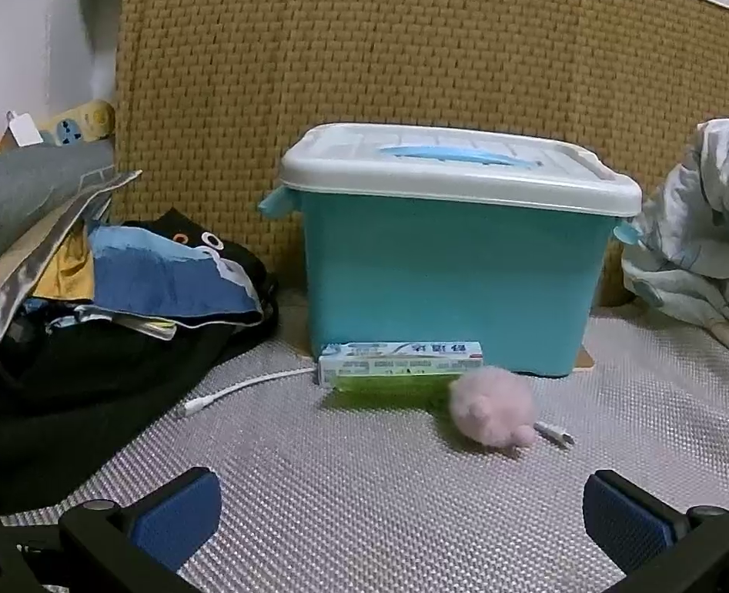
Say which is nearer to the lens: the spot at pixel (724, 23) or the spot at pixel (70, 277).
the spot at pixel (70, 277)
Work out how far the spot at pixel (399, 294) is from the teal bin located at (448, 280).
37 mm
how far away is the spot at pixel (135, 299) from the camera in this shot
421 mm
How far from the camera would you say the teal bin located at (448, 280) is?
418 mm
